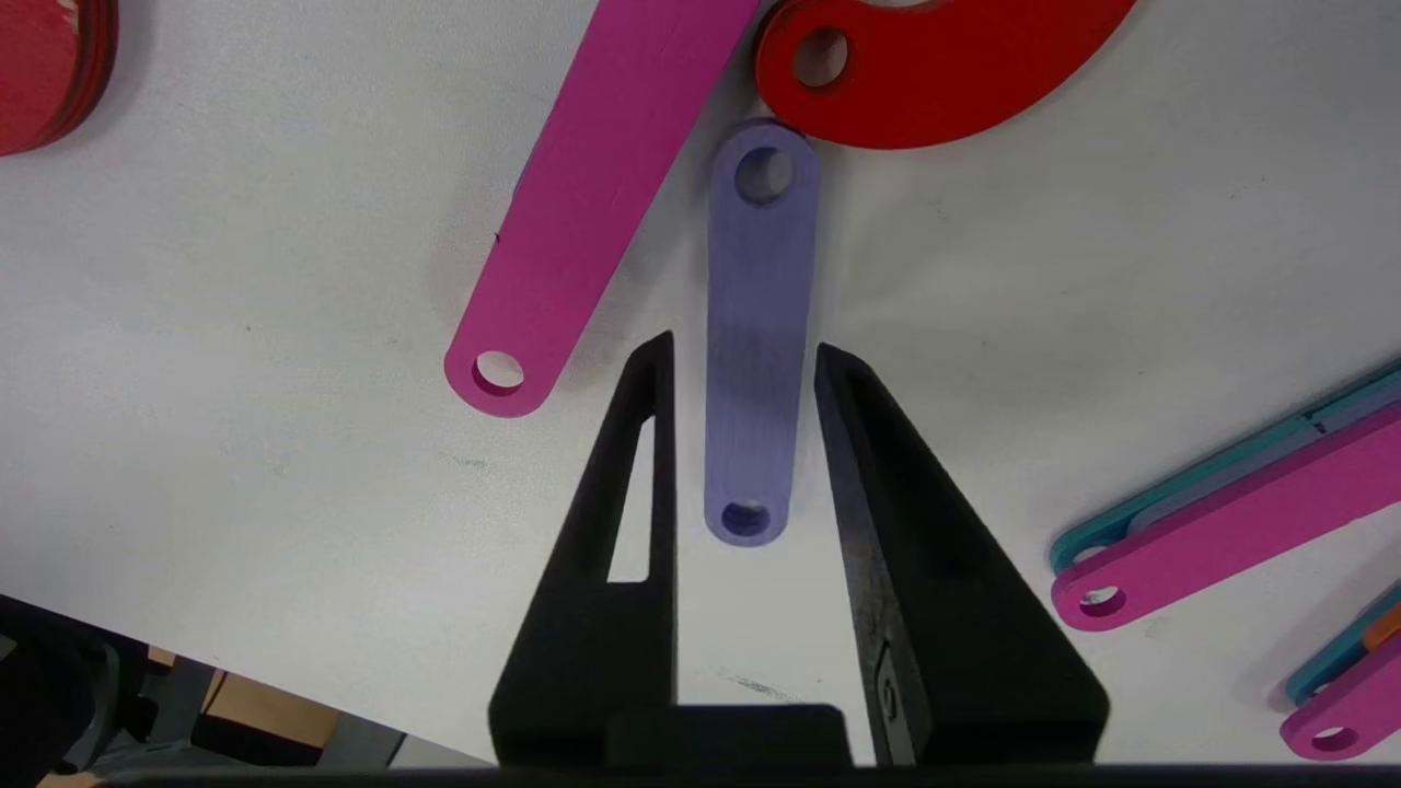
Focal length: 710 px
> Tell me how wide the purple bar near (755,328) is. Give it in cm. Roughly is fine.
2
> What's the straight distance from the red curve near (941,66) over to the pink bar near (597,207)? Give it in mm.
56
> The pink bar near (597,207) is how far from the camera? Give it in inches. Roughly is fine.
4
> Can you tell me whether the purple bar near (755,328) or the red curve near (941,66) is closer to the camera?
red curve
